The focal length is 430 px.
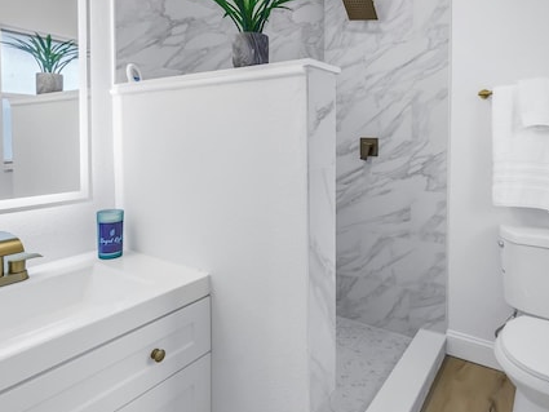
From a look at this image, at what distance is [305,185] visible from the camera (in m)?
1.06

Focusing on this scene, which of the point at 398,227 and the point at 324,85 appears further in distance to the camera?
the point at 398,227

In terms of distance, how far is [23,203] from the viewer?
133 cm

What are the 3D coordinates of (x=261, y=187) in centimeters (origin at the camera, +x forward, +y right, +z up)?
(115, -3, 5)

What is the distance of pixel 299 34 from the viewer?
2.56 metres

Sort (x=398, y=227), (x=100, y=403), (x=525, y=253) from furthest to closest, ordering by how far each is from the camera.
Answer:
1. (x=398, y=227)
2. (x=525, y=253)
3. (x=100, y=403)

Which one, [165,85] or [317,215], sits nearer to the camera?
[317,215]

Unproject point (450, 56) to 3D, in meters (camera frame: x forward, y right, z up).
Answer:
(2.39, 0.98, 0.84)

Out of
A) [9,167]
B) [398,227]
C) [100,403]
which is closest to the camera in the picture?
[100,403]

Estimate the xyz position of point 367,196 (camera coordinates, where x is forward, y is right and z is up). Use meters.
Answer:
(2.73, 0.60, 0.06)

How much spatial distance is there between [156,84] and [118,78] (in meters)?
0.26

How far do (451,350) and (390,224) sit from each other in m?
0.83

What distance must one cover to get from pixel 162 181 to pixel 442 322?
1939 mm

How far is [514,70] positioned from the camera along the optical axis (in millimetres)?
2188

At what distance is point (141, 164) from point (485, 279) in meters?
1.94

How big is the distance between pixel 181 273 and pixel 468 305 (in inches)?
72.1

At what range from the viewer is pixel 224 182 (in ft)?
4.05

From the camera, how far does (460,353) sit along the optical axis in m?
2.45

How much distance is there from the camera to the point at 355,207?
2.78 metres

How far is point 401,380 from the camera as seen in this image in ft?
6.78

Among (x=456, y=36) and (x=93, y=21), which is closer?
(x=93, y=21)

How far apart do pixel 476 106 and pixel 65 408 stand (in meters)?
2.31

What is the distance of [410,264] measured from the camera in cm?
260
